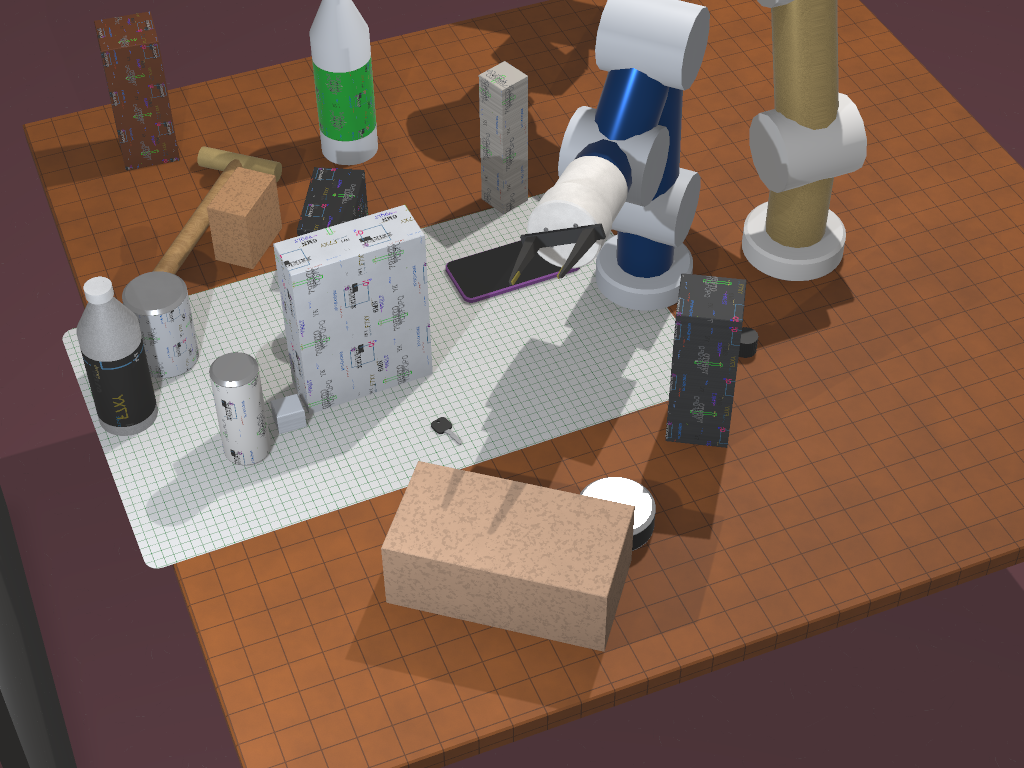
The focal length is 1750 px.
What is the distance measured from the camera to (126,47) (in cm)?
219.8

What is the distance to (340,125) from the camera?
228.7 centimetres

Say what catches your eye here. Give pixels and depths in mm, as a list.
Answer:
- can (240,408): 1891 mm

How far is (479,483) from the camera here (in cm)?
182.0

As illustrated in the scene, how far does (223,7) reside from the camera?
3908 mm

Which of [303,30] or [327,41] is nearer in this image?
[327,41]

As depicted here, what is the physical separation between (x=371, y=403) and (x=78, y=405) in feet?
3.895

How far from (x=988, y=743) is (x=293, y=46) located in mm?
2122

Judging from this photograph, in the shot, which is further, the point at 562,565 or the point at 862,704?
the point at 862,704

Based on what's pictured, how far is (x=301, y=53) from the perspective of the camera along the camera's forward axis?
12.413 feet

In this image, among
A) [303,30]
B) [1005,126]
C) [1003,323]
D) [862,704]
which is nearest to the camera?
[1003,323]

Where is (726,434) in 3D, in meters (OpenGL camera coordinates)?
(0.240, -0.057, -1.959)

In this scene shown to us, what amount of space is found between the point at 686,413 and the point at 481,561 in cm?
33.2

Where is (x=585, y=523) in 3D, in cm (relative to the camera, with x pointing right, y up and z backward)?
(7.5, -14.2, -178.1)

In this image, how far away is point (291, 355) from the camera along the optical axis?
2.004 m

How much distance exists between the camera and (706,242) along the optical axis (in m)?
2.221

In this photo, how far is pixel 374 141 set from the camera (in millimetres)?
2336

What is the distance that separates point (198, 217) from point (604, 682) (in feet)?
2.785
